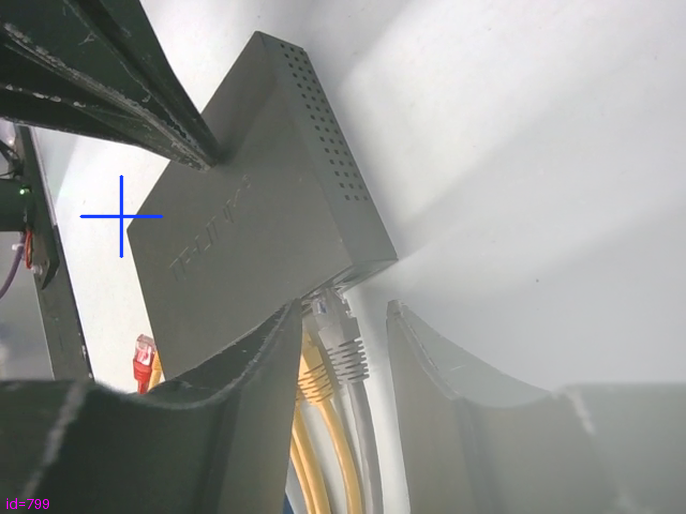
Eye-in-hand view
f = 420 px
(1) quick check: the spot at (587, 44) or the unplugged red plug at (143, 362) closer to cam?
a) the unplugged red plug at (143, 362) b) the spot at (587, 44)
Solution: b
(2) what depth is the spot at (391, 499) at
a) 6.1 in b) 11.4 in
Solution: a
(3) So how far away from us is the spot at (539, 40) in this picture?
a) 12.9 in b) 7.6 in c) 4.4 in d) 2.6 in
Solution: c
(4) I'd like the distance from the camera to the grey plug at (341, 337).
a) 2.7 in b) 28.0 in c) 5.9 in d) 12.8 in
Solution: c
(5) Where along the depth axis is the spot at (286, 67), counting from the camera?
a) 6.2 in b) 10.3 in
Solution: a
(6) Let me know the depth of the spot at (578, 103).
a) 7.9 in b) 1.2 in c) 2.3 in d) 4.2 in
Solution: d
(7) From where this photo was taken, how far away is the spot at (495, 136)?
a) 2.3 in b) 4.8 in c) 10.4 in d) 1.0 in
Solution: b
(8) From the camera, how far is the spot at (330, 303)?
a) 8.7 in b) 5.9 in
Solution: b
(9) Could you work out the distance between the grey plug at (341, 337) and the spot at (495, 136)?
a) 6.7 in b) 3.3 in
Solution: b
